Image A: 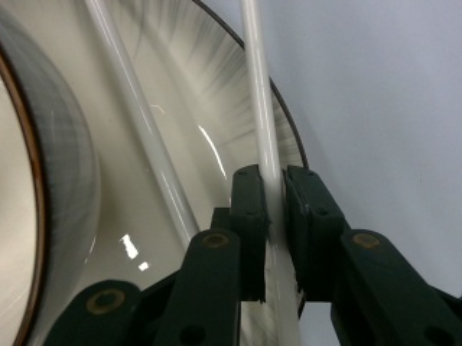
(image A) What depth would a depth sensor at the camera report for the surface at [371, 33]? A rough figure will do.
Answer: 121 millimeters
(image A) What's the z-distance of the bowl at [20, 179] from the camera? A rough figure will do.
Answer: 109 millimeters
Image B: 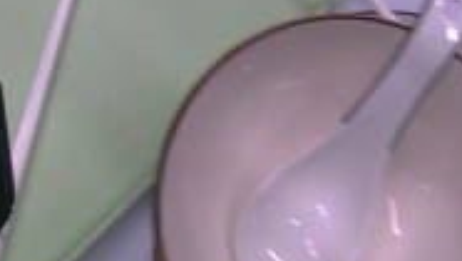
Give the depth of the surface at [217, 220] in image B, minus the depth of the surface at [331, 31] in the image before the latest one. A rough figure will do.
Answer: 72 millimeters
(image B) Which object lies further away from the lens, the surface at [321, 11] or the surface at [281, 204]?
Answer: The surface at [321, 11]
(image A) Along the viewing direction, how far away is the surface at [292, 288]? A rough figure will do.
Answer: 90 millimeters
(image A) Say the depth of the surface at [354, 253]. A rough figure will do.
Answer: 65 millimeters
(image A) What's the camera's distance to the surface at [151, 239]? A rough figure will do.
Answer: 124 millimeters
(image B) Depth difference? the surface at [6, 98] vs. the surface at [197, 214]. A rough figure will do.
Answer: 41 millimeters
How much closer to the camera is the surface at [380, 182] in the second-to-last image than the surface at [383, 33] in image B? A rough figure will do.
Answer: 40 millimeters
